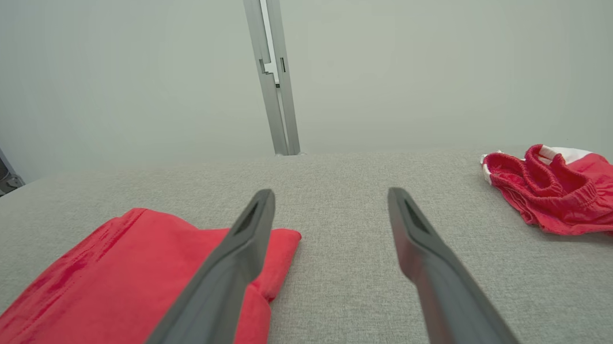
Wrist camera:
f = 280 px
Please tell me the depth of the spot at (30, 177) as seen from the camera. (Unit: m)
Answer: 1.038 metres
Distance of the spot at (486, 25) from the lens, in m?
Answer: 0.627 metres
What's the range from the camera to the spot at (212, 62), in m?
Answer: 0.758 metres
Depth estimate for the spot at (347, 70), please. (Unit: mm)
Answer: 719 millimetres
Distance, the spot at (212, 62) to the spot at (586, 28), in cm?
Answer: 90.5 centimetres
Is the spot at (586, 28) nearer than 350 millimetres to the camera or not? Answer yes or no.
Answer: No
